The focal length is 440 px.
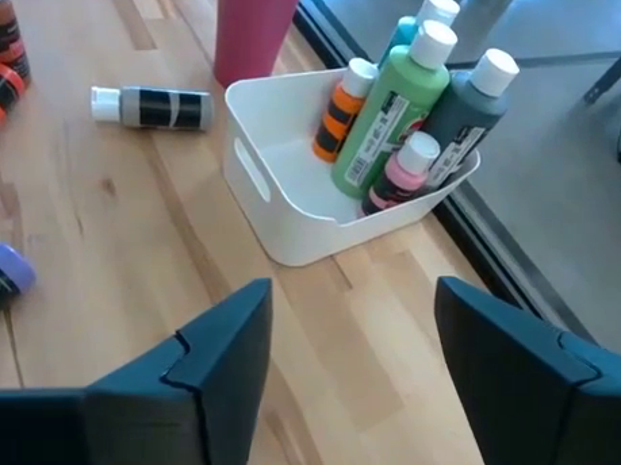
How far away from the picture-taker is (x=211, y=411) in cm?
6.3

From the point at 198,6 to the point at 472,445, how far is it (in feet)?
1.754

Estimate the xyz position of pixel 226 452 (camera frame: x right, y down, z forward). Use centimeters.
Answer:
(-1.3, 3.5, 7.1)

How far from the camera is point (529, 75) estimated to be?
8.380ft

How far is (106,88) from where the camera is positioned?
40.7 centimetres

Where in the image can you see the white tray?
[296,216]

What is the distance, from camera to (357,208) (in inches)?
16.00

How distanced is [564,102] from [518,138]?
2.036 feet

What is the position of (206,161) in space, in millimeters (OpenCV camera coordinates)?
(-92, -63, 394)

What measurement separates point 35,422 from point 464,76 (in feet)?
1.135

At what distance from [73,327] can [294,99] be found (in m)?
0.248

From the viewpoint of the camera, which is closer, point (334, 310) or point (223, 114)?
point (334, 310)

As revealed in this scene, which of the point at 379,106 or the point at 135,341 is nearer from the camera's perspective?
the point at 135,341

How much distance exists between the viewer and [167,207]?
0.355m

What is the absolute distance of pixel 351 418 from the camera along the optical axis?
303 millimetres

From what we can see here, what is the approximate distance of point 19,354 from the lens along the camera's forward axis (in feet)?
0.881

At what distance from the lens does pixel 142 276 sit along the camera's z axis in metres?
0.318

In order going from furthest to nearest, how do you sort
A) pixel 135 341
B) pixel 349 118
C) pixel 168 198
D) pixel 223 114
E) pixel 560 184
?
pixel 560 184
pixel 223 114
pixel 349 118
pixel 168 198
pixel 135 341
